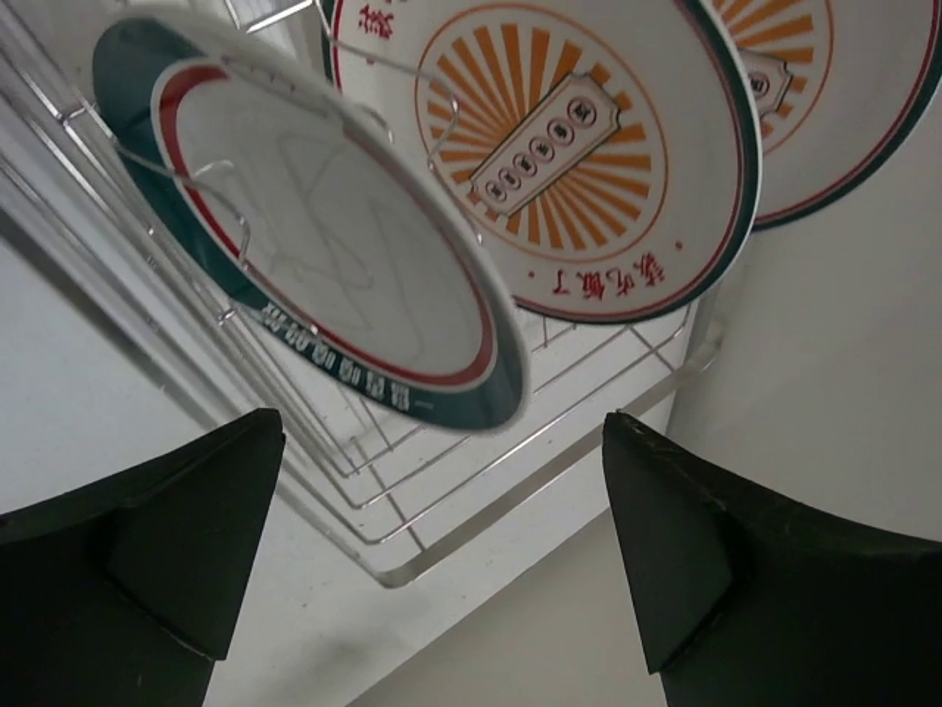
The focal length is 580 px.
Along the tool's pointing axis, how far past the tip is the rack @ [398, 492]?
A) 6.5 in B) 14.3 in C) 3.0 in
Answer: A
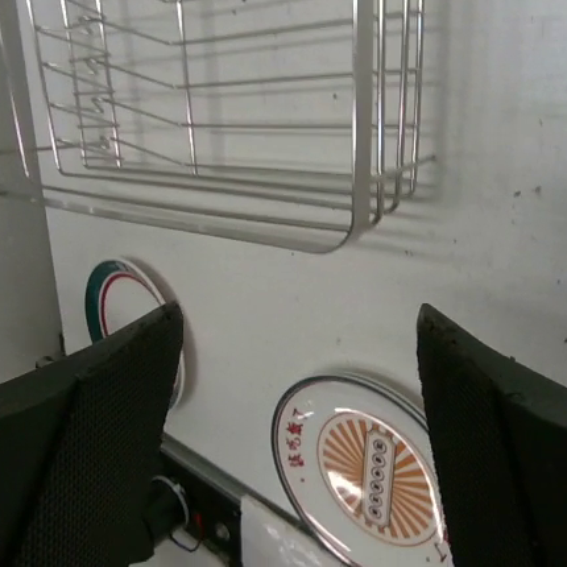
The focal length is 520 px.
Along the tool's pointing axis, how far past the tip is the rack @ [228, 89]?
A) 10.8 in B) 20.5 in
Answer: A
